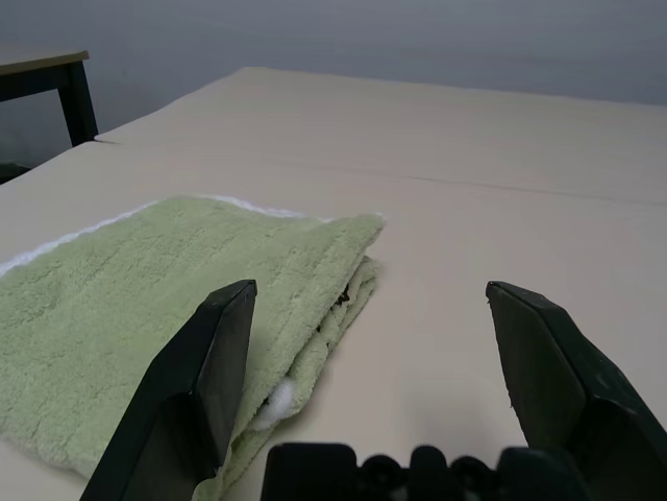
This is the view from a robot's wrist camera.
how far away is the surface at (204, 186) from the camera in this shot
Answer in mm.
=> 368 millimeters
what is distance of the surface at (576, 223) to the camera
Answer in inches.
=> 14.2 inches
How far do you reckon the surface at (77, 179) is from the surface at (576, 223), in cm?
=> 44.4 centimeters
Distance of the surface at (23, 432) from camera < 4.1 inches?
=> no
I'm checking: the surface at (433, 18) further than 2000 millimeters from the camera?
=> no
